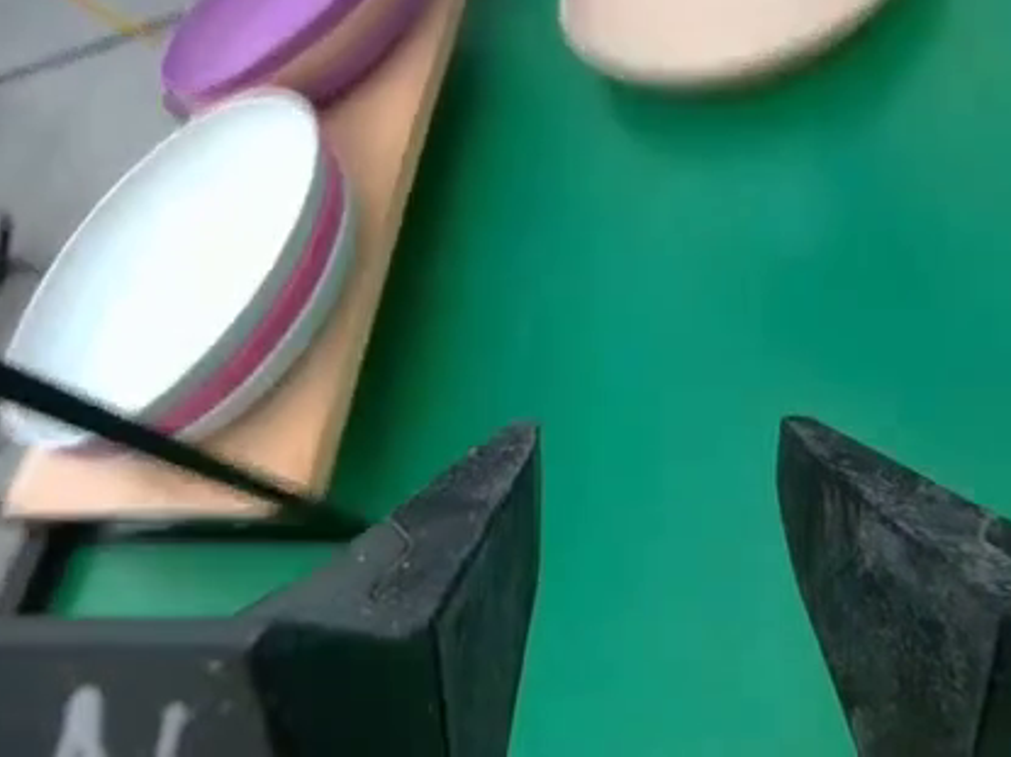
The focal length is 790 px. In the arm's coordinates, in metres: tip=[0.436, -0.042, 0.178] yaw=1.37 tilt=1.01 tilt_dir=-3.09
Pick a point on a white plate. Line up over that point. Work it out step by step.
White plate: pixel (171, 271)
Where the gripper would land: (837, 691)
Gap right in the image ≈ -0.266 m
Gap up in the image ≈ 0.191 m
Image right, in the arm's axes = (cos(yaw), sin(yaw)) = (cos(1.37), sin(1.37)) = (0.199, 0.980)
Image up, in the arm's axes = (-sin(yaw), cos(yaw)) = (-0.980, 0.199)
Move = gap right × image right + gap up × image up = -0.266 × (0.199, 0.980) + 0.191 × (-0.980, 0.199) = (-0.240, -0.223) m
Target = tip + move = (0.436, -0.042) + (-0.240, -0.223) = (0.196, -0.265) m
Length of the move = √((-0.240)² + (-0.223)²) = 0.328 m
Lined up before moving (within 0.02 m)? 0.328 ≥ 0.02, so no
